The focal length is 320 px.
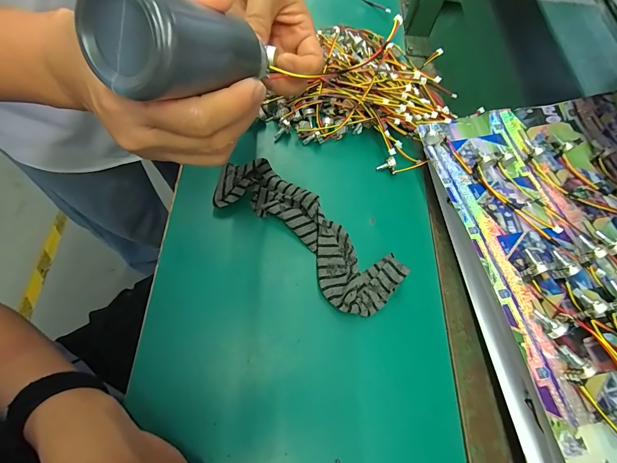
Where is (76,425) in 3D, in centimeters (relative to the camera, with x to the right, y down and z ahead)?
(-17.0, 14.2, 23.5)

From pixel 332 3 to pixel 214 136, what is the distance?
21.98 inches

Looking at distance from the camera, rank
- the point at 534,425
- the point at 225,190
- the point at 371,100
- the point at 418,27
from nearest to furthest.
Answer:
the point at 534,425 < the point at 225,190 < the point at 371,100 < the point at 418,27

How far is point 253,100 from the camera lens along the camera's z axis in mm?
174

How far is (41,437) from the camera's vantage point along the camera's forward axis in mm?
229

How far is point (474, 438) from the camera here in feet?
0.952

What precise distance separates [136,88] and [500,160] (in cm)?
36.1

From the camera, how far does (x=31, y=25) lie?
0.182m

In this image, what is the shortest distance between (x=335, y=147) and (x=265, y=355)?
27.3cm

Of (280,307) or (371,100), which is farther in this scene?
(371,100)

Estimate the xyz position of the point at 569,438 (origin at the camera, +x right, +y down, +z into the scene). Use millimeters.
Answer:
(191, 151, 235)

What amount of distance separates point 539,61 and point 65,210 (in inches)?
36.80

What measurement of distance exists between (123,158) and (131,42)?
18.90 inches

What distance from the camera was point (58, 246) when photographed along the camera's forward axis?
106.9 centimetres

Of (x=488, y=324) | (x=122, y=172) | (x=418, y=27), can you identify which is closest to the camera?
(x=488, y=324)

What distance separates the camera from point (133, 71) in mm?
124

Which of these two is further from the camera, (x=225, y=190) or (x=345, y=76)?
(x=345, y=76)

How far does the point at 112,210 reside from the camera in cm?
63.9

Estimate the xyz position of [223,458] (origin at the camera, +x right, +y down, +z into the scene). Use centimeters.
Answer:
(-7.1, 19.0, 26.8)

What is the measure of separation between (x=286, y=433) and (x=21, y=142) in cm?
49.9

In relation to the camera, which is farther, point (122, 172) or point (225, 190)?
point (122, 172)

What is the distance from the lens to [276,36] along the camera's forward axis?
0.903 feet

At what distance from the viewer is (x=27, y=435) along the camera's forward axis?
231 mm
